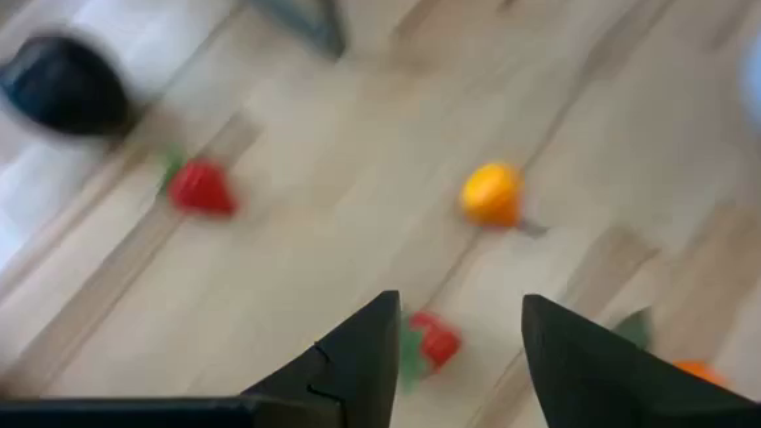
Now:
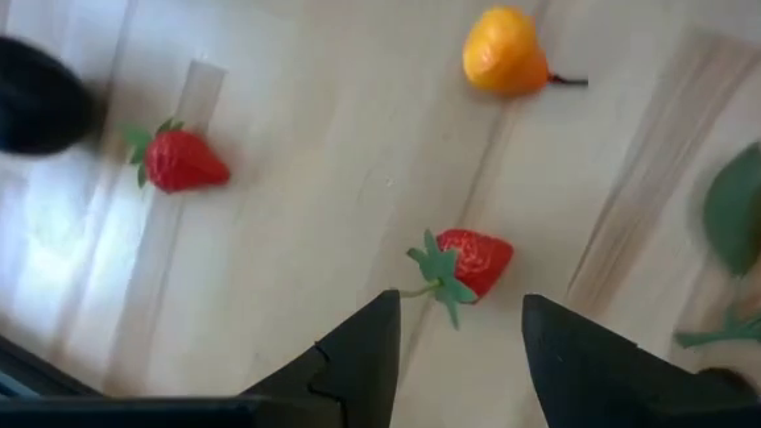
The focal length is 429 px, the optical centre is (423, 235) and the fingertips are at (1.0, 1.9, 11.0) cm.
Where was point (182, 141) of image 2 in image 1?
[210, 171]
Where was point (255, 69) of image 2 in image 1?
[290, 137]
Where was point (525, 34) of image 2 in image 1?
[513, 186]
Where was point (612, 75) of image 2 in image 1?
[561, 233]
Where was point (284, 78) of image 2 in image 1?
[313, 153]
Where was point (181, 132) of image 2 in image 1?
[211, 164]
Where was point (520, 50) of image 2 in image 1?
[508, 196]
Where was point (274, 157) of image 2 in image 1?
[282, 210]
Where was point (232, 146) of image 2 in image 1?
[247, 189]
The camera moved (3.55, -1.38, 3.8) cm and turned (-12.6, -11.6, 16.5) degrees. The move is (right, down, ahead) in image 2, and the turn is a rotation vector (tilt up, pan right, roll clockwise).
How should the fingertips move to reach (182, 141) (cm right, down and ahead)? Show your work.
In image 1: (210, 171)
Lens distortion: small
With the camera's turn undone = (210, 171) rotated by (12.6, 11.6, -16.5) degrees = (281, 130)
Shift in x = 281 - 182 = 99 px
Pixels from centre = 281 - 423 = -142 px
Depth = (focal length * move right - pixels from centre * move ahead) / shift = (429 * 3.55 - (-142) * 3.8) / 99 = (1522.95 - (-539.6)) / 99 = 2062.55 / 99 = 20.8 cm
Right of the camera = (x - centre x) * depth / focal length = (182 - 423) * 20.8 / 429 = -11.7 cm
Down from the camera = (y - centre y) * depth / focal length = (141 - 235) * 20.8 / 429 = -4.6 cm
From the fingertips = (right, down, depth) - fingertips = (-11.7, -4.6, 20.8) - (1.0, 1.9, 11.0) = (-12.7, -6.5, 9.8) cm
Would the fingertips close on that exact spot? no
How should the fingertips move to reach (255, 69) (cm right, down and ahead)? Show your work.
In image 1: (290, 137)
Lens distortion: small
With the camera's turn undone = (290, 137) rotated by (12.6, 11.6, -16.5) degrees = (338, 71)
Shift in x = 338 - 255 = 83 px
Pixels from centre = 338 - 423 = -85 px
Depth = (focal length * move right - pixels from centre * move ahead) / shift = (429 * 3.55 - (-85) * 3.8) / 83 = (1522.95 - (-323)) / 83 = 1845.95 / 83 = 22.2 cm
Right of the camera: about -8.8 cm
Down from the camera: about -8.7 cm
From the fingertips = (right, down, depth) - fingertips = (-8.8, -8.7, 22.2) - (1.0, 1.9, 11.0) = (-9.8, -10.6, 11.2) cm
Would the fingertips close on that exact spot? no
